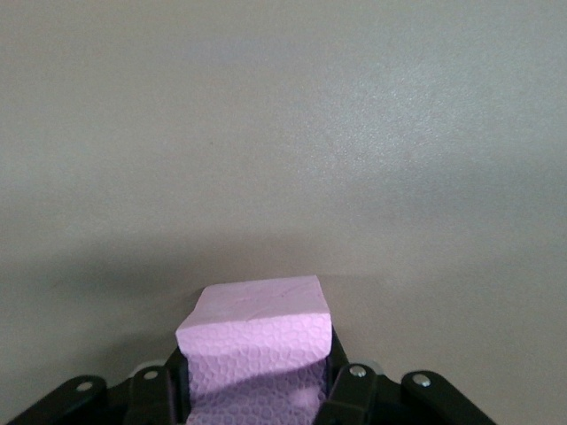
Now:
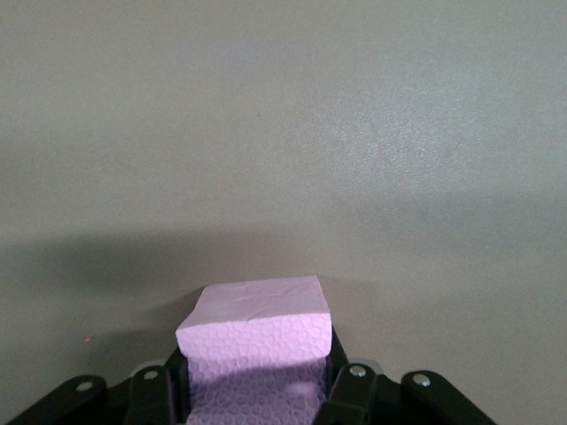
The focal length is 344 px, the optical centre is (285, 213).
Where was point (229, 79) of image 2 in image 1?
[178, 111]
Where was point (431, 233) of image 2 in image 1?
[401, 237]
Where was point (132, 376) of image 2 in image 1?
on the gripper
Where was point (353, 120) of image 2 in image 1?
[306, 135]
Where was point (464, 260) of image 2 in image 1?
[439, 260]
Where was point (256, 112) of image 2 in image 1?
[209, 140]
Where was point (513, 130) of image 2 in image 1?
[471, 122]
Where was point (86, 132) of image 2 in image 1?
[46, 182]
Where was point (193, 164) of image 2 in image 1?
[154, 199]
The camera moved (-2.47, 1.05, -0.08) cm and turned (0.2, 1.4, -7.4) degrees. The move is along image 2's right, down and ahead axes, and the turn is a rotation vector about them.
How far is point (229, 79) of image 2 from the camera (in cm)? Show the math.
Match in image 1: (178, 111)
Lens distortion: small
Corrected for the turn = (178, 111) rotated by (-0.2, -1.4, 7.4) degrees = (183, 98)
Parallax in x = 183 - 229 = -46 px
Pixels from centre = 183 - 285 = -102 px
Depth = (focal length * move right - pixels from centre * move ahead) / parallax = (344 * (-2.47) - (-102) * (-0.08)) / (-46) = (-849.68 - 8.16) / (-46) = -857.84 / (-46) = 18.6 cm
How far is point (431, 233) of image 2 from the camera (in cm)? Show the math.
Match in image 1: (401, 237)
Lens distortion: small
Corrected for the turn = (401, 237) rotated by (-0.2, -1.4, 7.4) degrees = (388, 252)
Parallax in x = 388 - 431 = -43 px
Pixels from centre = 388 - 285 = 103 px
Depth = (focal length * move right - pixels from centre * move ahead) / parallax = (344 * (-2.47) - 103 * (-0.08)) / (-43) = (-849.68 - (-8.24)) / (-43) = -841.44 / (-43) = 19.6 cm
